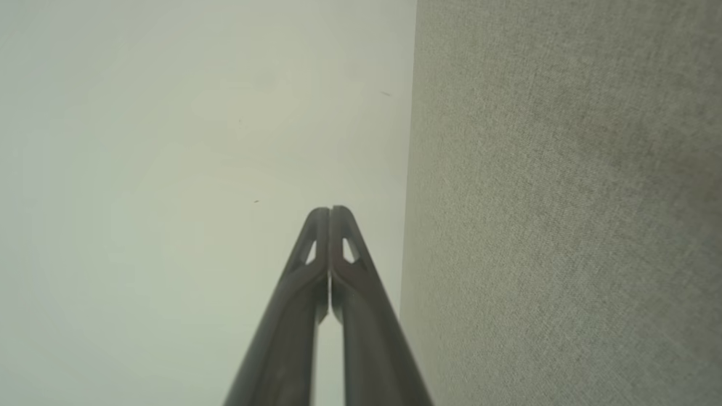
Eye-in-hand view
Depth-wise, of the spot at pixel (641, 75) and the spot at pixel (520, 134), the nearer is the spot at pixel (641, 75).
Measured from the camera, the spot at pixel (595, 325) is 0.155 meters away.
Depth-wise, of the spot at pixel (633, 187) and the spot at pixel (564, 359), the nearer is the spot at pixel (633, 187).
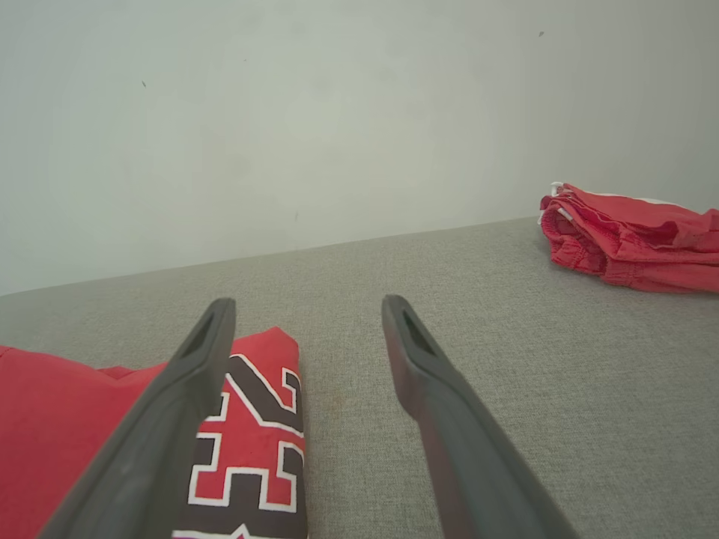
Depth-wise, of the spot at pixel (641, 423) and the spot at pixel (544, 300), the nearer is the spot at pixel (641, 423).
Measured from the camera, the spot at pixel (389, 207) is 0.641 meters away.
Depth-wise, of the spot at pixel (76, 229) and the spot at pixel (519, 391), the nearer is the spot at pixel (519, 391).
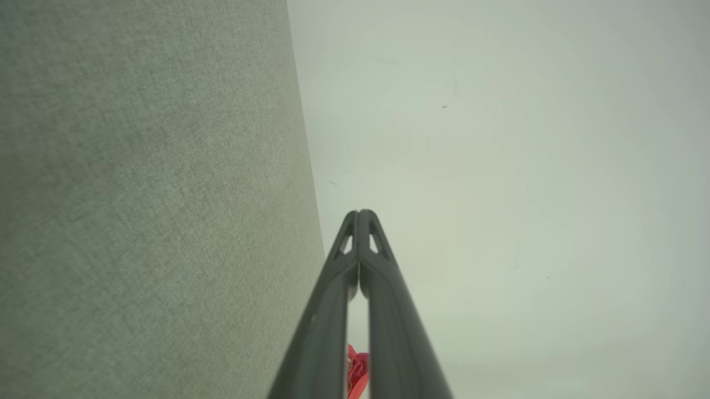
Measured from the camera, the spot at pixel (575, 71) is 0.398 meters away.
